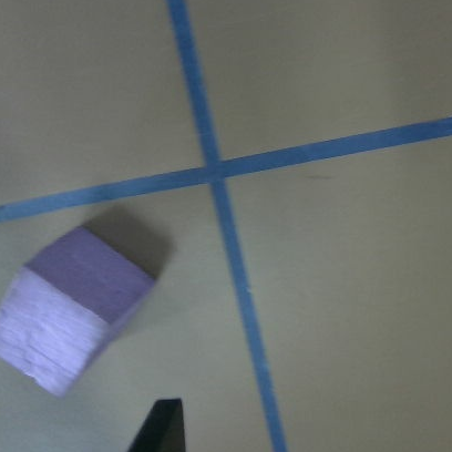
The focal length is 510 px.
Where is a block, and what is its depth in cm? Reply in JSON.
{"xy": [72, 298], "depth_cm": 27.6}
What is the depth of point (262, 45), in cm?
27.0
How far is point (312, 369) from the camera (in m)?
0.328
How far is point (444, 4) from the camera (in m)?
0.253
